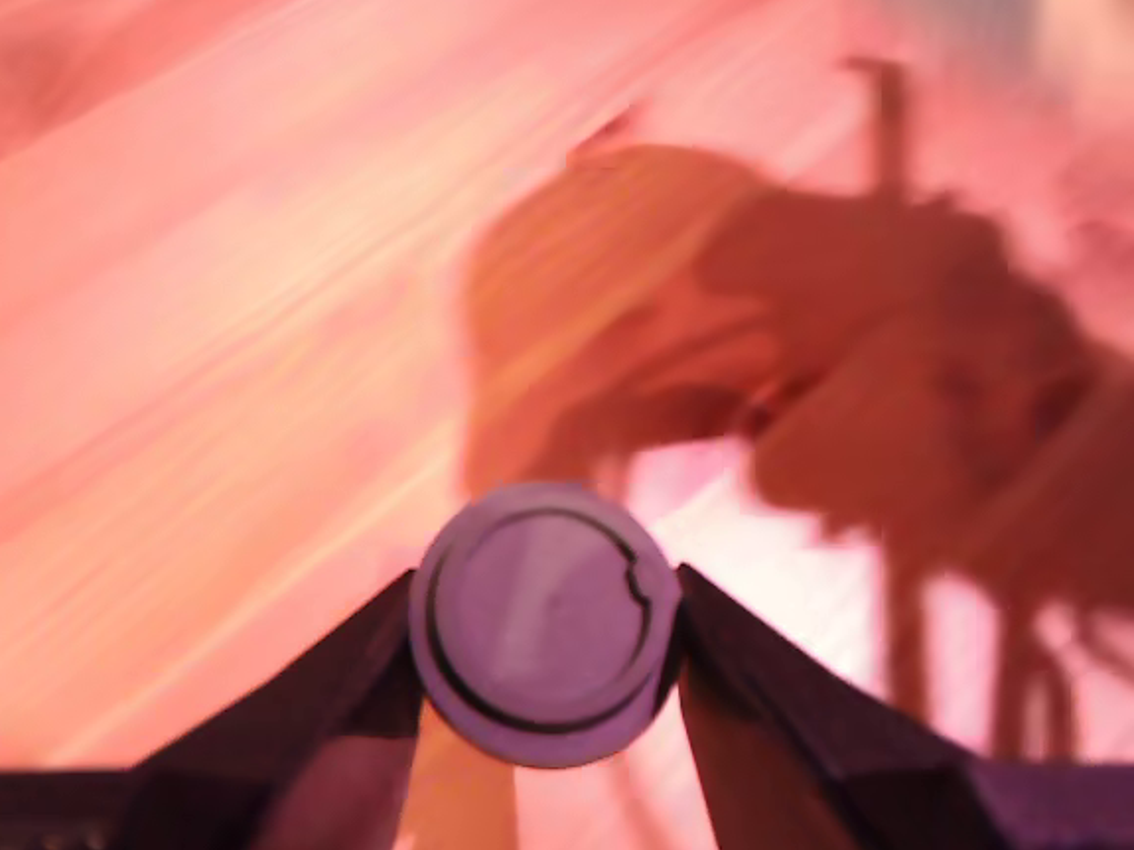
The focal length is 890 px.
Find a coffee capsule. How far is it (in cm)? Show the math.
Position in the image: (547, 622)
Edges: (545, 484), (545, 768)
Size in pixels = 768 − 484 = 284 px
Physical size ≈ 3.8 cm
Depth = focal length × physical size ÷ size in pixels = 890 × 3.8 ÷ 284 = 11.9 cm
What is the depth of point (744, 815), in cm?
9.8
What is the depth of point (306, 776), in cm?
8.2
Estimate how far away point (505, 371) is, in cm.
22.6
